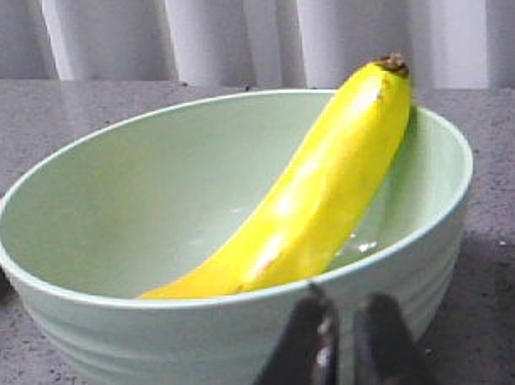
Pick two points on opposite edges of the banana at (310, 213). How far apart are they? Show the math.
True span ≈ 4.3 cm
Edges: (276, 181), (343, 245)
Apparent span = √((343 - 276)² + (245 - 181)²) = 93 px
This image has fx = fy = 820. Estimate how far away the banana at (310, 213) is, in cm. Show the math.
Depth = focal length × true span / apparent span = 820 × 4.3 / 93 = 37.9 cm
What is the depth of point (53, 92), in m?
0.81
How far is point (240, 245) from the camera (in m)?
0.38
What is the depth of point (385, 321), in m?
0.10
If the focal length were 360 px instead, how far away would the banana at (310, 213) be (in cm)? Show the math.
Depth = focal length × true span / apparent span = 360 × 4.3 / 93 = 16.6 cm
